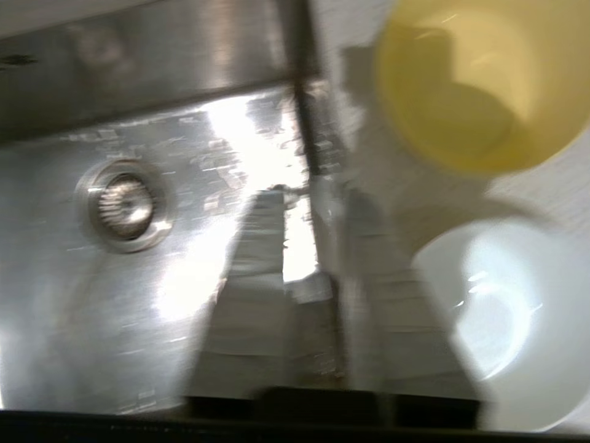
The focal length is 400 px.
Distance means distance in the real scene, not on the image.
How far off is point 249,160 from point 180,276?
6.66 inches

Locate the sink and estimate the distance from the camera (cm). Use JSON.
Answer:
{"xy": [64, 258], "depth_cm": 49.9}

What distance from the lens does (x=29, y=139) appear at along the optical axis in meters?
0.492

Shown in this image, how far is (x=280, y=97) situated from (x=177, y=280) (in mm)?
260

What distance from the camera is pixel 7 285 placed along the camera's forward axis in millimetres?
503

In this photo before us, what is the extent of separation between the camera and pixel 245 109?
1.580 feet

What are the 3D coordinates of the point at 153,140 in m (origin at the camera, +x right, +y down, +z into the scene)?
(-0.178, -0.102, 0.489)

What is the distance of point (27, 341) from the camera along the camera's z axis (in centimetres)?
50.0

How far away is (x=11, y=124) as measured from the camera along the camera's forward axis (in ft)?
1.459

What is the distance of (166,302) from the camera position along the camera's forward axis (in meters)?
0.493

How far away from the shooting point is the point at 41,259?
0.500 metres

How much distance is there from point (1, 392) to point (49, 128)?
354mm

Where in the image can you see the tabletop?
[550,178]

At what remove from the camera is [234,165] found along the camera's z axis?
48.4 centimetres

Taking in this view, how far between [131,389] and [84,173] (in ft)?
0.928

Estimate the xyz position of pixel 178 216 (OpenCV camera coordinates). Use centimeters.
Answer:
(-14.7, -0.7, 49.0)
